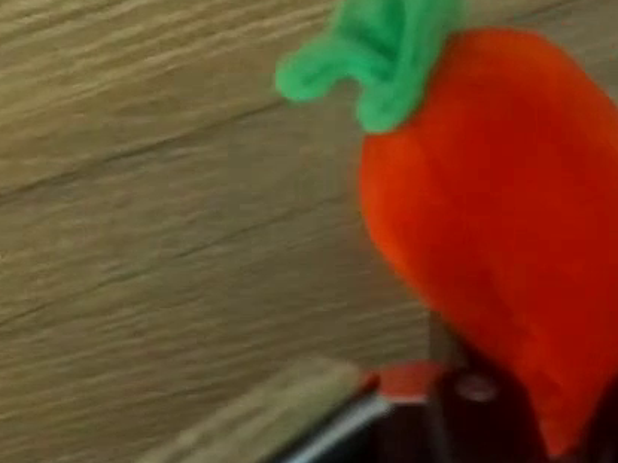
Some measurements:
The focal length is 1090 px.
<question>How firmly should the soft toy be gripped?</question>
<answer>Gently, around its body</answer>
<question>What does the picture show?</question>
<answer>A blurry close-up shows a soft orange-red carrot-like toy with a green top over a wood-grain surface, with dark gripper parts at the bottom.</answer>
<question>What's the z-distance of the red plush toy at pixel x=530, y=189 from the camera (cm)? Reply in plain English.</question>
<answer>I'd say 13.6 centimeters.</answer>
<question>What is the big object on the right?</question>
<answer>It is a soft toy that looks like a carrot.</answer>
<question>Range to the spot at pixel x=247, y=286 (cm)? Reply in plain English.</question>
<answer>That's 29.3 centimeters.</answer>
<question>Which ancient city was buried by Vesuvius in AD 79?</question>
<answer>Pompeii</answer>
